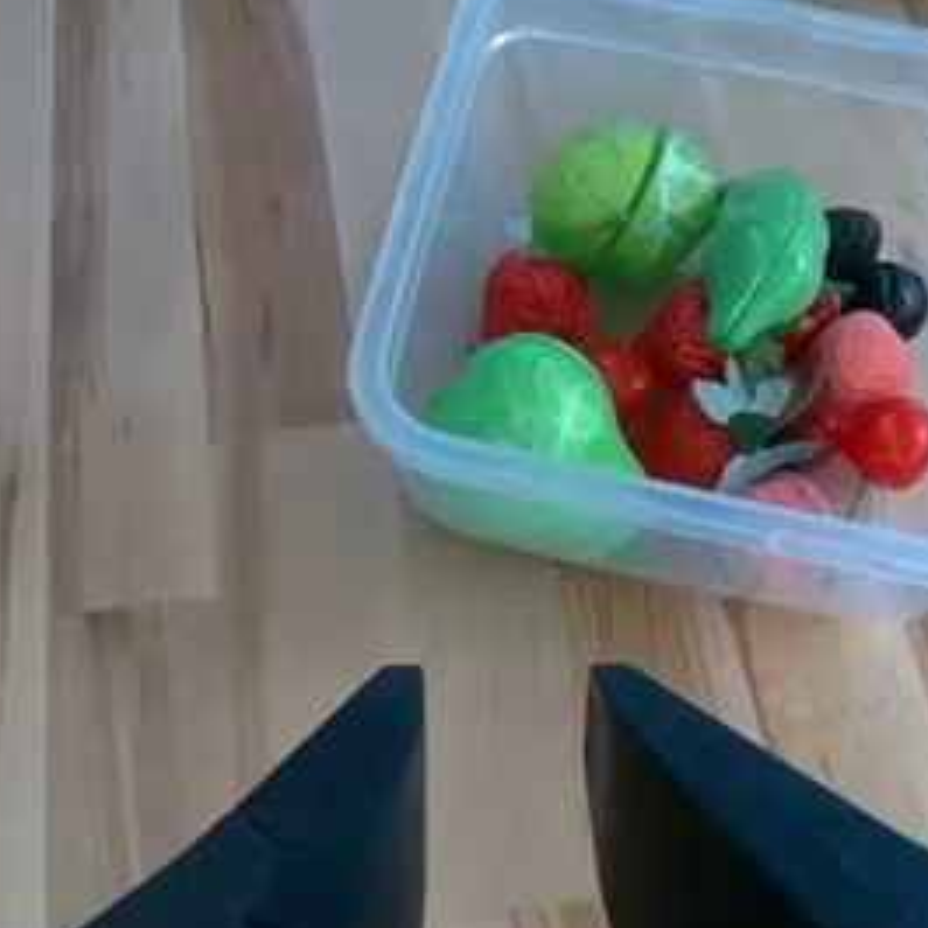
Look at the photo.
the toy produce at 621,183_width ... 2.0 inches.
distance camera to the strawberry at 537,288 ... 12.4 inches.
